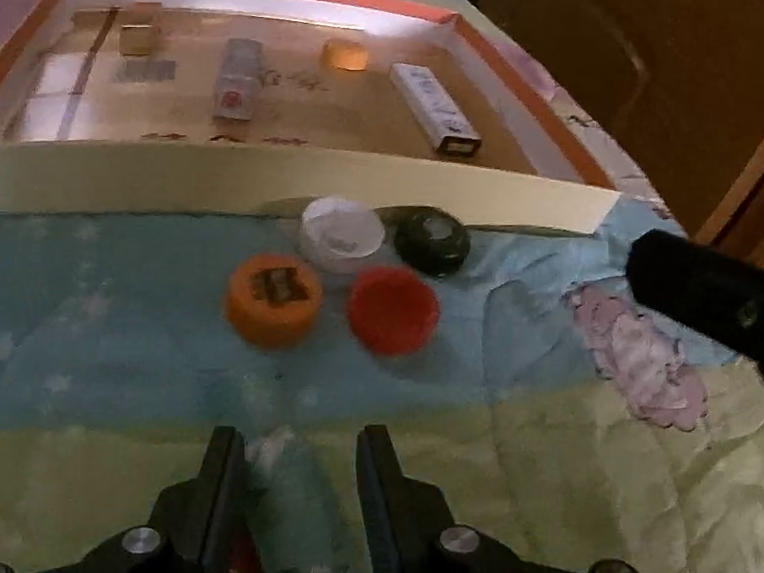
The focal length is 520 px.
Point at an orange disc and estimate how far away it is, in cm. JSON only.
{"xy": [275, 294], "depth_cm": 16.2}
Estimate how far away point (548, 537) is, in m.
0.137
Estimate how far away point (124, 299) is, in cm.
16.3
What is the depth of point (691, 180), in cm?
50.7
